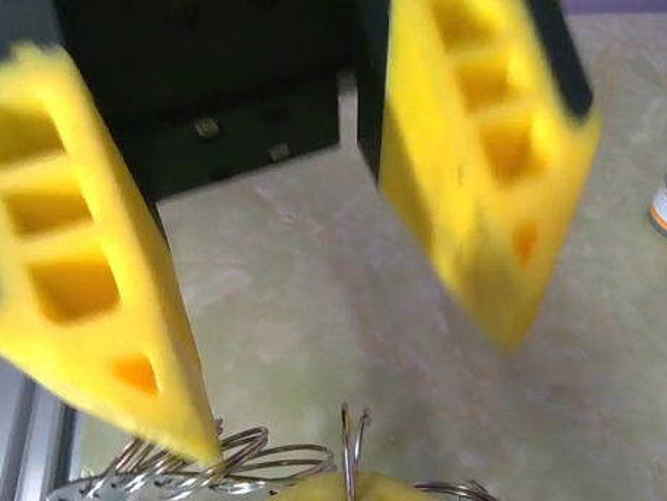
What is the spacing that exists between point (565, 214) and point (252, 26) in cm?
7.3

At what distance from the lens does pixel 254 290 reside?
13.09 inches

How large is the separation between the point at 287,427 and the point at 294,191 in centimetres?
17.9

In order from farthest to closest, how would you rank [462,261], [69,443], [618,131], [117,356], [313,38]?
1. [618,131]
2. [69,443]
3. [313,38]
4. [462,261]
5. [117,356]

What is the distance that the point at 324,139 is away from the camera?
0.151 metres

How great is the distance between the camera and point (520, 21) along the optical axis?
94mm

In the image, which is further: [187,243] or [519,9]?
[187,243]

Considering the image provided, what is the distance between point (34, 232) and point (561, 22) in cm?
9.0

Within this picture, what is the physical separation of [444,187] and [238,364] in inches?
8.71

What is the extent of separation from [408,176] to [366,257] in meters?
0.241

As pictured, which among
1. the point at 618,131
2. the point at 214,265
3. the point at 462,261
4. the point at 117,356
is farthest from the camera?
the point at 618,131

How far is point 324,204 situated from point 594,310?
0.184m

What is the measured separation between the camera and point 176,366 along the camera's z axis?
7.9cm

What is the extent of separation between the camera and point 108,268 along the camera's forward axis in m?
0.083

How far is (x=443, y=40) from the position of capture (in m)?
0.093

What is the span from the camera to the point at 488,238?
8.7 cm

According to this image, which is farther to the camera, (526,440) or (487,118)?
(526,440)

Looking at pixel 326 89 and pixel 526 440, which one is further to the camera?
pixel 526 440

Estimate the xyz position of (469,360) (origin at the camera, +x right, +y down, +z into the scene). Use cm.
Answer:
(7.4, 6.0, 30.5)

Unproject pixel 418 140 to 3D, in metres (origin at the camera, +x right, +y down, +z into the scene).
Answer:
(0.016, -0.020, 0.104)

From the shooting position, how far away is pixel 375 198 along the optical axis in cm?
39.7

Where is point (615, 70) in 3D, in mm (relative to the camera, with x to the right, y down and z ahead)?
(273, -174, 551)

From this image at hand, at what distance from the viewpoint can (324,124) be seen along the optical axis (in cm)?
14.7
